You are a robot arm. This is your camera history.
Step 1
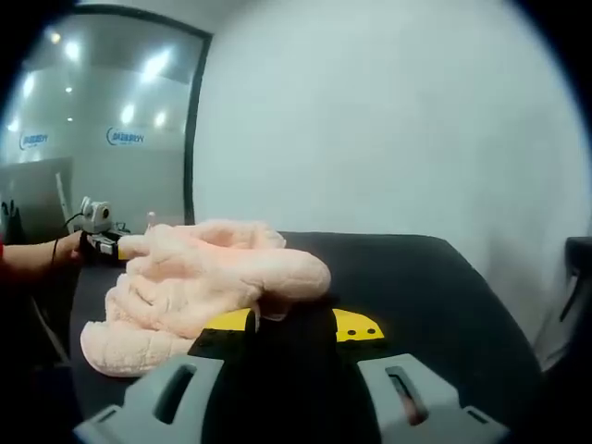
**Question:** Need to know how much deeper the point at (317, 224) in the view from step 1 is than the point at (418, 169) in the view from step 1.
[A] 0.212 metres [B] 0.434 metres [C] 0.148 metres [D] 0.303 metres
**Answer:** A

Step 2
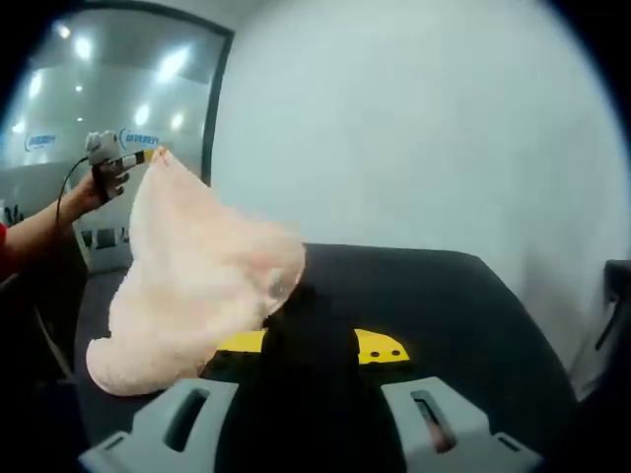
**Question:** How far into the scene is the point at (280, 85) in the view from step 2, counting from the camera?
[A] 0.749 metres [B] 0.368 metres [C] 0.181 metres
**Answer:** A

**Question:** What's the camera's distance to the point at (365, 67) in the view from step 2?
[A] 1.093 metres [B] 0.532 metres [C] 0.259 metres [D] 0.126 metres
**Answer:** B

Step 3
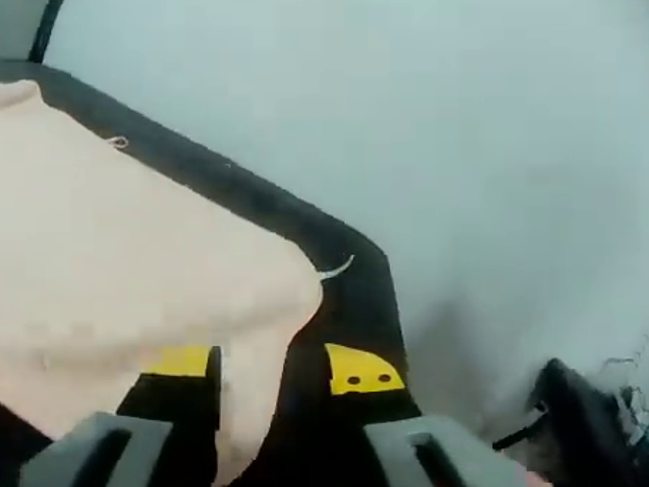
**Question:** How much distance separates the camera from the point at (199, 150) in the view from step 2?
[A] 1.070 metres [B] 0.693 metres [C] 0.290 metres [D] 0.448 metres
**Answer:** A

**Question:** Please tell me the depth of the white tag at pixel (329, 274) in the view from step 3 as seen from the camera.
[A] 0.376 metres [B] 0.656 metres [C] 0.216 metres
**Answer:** A

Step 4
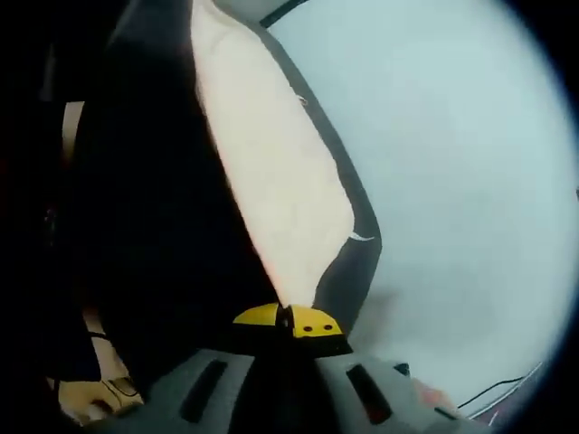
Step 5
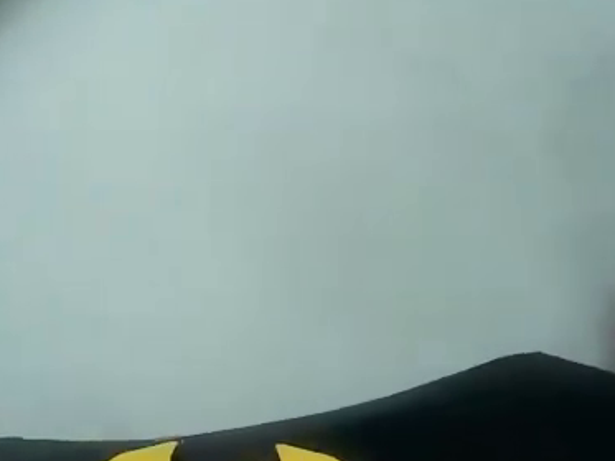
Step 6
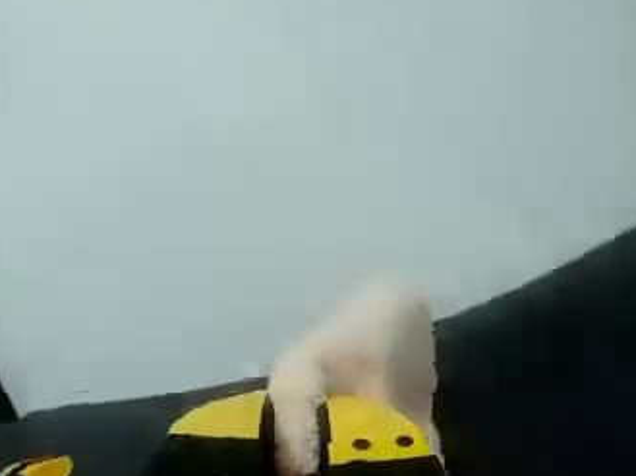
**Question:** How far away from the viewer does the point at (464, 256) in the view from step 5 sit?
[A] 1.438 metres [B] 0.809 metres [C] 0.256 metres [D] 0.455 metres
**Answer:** D

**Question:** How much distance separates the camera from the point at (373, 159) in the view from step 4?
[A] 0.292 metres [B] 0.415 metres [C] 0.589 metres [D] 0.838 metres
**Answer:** C

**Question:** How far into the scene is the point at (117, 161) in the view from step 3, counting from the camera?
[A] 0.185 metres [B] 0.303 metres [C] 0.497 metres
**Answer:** B

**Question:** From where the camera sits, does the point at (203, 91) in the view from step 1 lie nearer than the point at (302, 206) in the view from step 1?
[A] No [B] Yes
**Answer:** A

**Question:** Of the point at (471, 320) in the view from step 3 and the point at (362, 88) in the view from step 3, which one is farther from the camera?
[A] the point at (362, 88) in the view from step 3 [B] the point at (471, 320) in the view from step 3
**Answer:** B

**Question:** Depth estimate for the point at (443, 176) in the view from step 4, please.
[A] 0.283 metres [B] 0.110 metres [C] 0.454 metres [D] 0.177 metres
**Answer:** C

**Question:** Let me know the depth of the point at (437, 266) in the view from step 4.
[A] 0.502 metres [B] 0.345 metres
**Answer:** A

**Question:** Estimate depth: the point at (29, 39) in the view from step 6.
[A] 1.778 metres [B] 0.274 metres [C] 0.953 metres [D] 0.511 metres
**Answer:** D

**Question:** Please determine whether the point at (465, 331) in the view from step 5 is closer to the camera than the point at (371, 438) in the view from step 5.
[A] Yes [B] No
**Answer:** B

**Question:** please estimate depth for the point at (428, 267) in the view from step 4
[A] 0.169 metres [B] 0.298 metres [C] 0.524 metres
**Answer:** C

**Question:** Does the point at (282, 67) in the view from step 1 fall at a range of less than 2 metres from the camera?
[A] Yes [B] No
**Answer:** A

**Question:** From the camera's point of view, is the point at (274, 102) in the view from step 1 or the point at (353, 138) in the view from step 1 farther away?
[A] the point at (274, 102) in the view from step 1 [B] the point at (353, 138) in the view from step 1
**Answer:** A

